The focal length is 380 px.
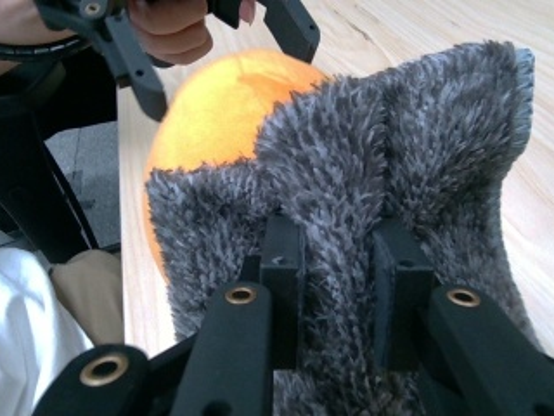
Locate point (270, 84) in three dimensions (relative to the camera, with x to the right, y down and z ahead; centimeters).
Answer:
(-0.2, -4.8, 14.7)

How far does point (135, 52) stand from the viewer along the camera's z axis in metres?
0.157

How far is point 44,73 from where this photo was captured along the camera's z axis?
36.6cm

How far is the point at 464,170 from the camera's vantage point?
95mm

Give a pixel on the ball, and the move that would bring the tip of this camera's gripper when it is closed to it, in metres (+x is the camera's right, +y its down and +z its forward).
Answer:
(224,108), offset (-0.033, -0.046, 0.029)

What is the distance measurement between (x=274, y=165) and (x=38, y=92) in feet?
1.188

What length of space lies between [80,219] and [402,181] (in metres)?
0.541

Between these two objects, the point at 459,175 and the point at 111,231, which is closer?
the point at 459,175

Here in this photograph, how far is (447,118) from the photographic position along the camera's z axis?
0.292 feet

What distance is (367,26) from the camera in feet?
1.302

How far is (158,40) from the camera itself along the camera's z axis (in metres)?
0.215

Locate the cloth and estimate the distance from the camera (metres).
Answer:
[376, 200], 0.090 metres

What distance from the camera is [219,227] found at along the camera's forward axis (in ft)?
0.311

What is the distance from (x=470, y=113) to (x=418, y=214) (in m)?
0.028

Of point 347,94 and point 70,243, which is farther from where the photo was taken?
point 70,243

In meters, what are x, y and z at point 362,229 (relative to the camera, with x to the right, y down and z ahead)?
(0.020, 0.005, 0.088)

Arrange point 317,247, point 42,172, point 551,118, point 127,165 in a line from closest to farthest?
point 317,247
point 551,118
point 127,165
point 42,172

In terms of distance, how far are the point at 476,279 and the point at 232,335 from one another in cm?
8.4

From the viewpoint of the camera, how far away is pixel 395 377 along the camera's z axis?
8.8 cm
